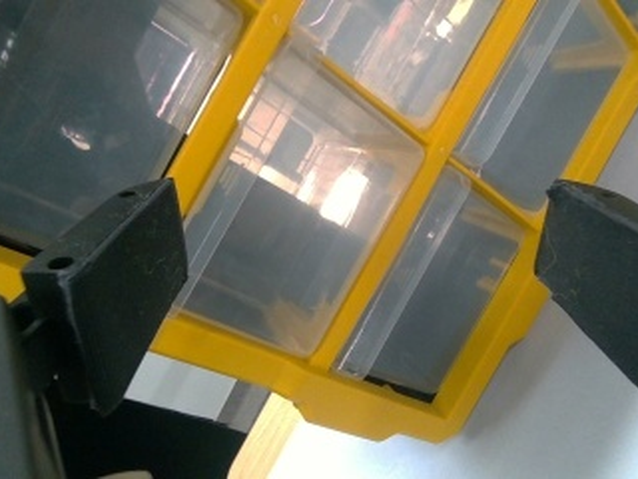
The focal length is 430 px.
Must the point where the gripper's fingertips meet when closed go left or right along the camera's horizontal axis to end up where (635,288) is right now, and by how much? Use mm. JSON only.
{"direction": "right", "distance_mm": 46}

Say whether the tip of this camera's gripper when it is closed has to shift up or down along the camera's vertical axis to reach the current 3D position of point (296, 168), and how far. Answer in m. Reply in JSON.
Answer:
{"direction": "up", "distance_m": 0.025}

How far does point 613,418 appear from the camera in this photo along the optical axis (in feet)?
0.65

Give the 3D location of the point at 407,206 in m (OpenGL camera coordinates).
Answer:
(0.042, 0.016, -0.204)

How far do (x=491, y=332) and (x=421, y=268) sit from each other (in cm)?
6.9

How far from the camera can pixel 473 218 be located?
0.23 metres

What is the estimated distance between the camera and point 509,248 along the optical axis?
24.5cm

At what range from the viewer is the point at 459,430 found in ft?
0.84

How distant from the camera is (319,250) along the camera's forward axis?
195 mm

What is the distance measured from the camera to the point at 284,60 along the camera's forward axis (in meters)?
0.17

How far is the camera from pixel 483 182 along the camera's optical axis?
21.9 cm

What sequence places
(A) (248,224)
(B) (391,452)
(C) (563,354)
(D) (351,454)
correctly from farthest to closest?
(D) (351,454) → (B) (391,452) → (C) (563,354) → (A) (248,224)

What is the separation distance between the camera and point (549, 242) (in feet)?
0.31

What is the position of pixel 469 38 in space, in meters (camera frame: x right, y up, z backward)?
(0.072, 0.095, -0.202)

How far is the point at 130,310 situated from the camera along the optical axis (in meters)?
0.08

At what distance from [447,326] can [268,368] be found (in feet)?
0.35

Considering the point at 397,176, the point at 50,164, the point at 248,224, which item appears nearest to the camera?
the point at 50,164

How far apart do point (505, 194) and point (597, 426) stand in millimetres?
122

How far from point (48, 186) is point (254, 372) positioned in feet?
0.35

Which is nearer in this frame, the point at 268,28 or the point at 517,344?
the point at 268,28

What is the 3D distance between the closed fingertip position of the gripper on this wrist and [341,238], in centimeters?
9.1

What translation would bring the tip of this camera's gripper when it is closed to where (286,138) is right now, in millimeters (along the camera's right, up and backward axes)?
(-21, 37, -71)

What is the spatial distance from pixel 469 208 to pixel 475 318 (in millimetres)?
67

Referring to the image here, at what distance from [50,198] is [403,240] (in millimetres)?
146

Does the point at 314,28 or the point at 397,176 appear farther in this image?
the point at 397,176

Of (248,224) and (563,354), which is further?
(563,354)

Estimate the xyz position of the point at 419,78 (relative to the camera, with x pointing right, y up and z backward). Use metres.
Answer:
(0.046, 0.074, -0.197)
